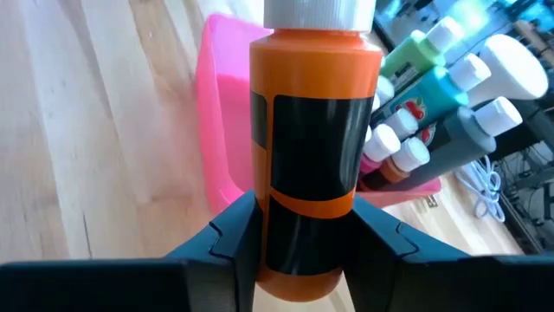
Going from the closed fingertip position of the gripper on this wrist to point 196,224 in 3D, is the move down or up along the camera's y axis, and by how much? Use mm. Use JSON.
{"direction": "down", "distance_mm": 38}

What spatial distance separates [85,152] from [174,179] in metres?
0.07

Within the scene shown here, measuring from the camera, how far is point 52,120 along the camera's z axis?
21.3 centimetres

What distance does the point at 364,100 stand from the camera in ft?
0.22

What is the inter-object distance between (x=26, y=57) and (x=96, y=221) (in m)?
0.15

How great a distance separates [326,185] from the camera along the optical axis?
72 millimetres

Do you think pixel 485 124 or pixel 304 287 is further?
pixel 485 124

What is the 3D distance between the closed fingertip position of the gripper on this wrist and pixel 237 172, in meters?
0.17

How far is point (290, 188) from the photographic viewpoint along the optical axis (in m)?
0.07

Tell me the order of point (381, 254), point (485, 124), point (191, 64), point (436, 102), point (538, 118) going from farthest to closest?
1. point (538, 118)
2. point (191, 64)
3. point (436, 102)
4. point (485, 124)
5. point (381, 254)

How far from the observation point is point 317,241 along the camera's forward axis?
0.256ft

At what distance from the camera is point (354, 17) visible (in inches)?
2.38

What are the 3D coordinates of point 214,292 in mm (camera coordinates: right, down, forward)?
(-10, 22, 45)

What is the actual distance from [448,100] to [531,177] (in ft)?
10.29

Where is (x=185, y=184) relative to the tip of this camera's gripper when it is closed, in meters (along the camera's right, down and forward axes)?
(-0.087, 0.007, 0.131)

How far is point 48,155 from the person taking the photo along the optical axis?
0.20 meters

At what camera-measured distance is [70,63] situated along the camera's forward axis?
0.24m

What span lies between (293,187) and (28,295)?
52mm

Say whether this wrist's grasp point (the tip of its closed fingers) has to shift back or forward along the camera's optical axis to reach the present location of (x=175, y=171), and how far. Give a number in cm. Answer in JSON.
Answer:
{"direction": "forward", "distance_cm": 13.2}

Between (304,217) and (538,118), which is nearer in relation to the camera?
(304,217)

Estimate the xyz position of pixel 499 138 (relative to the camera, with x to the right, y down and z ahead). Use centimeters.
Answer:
(187.5, -13.4, 232.4)

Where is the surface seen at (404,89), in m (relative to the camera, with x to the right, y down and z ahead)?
(0.140, -0.070, 0.303)

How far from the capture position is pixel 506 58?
1.088 feet

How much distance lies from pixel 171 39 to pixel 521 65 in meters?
0.41

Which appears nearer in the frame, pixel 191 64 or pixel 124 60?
pixel 124 60

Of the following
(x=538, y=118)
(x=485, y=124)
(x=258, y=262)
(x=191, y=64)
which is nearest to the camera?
(x=258, y=262)

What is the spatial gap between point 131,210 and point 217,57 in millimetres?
182
